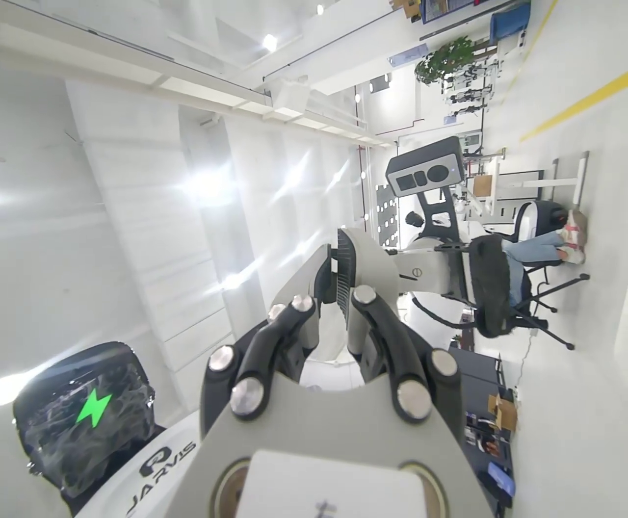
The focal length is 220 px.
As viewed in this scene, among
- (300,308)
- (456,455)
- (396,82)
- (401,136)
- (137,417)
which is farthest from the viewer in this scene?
(401,136)

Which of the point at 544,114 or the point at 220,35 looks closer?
the point at 544,114

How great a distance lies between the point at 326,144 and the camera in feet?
22.66

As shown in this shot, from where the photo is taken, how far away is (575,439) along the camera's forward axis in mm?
1757

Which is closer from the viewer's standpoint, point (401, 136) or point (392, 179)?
point (392, 179)

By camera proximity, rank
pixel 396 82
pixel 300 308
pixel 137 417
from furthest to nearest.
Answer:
pixel 396 82 → pixel 137 417 → pixel 300 308

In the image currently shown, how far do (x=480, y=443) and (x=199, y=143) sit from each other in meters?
7.42

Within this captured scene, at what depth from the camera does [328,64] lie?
485.9 cm

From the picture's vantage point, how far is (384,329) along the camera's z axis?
75mm

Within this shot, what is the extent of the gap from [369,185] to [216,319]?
6403 millimetres

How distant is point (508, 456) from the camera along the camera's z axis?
3.42 meters

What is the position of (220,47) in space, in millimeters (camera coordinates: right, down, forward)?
(-2172, -3773, 4233)

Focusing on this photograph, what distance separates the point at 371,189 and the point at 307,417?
8.39m

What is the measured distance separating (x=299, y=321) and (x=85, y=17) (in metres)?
5.21

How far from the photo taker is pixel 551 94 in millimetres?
2635

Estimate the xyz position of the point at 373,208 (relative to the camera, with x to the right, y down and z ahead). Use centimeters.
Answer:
(151.2, -126.9, 810.2)

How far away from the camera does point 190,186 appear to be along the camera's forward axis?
13.340 feet

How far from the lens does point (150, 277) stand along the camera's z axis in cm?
358.1

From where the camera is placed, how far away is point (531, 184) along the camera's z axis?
224.8cm

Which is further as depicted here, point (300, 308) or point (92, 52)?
point (92, 52)

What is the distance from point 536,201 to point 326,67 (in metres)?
4.93

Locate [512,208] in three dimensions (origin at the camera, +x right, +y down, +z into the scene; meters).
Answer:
(2.355, -0.449, 2.850)

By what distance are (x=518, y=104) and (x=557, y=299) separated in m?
3.56
